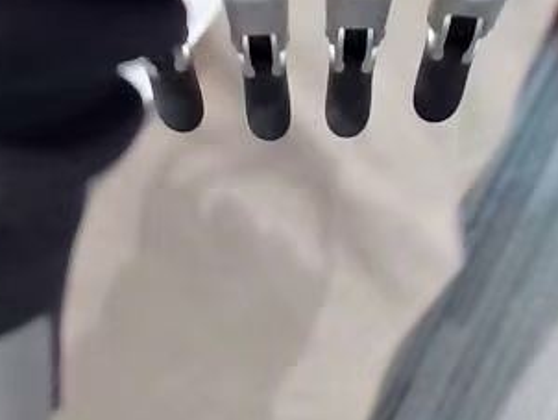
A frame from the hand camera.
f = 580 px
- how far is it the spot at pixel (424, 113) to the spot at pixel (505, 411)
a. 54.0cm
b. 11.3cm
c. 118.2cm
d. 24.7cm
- a
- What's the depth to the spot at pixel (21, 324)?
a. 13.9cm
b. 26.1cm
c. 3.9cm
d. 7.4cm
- d
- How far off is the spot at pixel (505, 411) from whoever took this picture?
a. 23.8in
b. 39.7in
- a
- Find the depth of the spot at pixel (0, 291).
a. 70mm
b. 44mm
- a
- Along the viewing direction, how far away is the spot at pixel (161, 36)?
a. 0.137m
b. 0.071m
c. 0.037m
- b
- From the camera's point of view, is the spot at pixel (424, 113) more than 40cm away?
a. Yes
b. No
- b
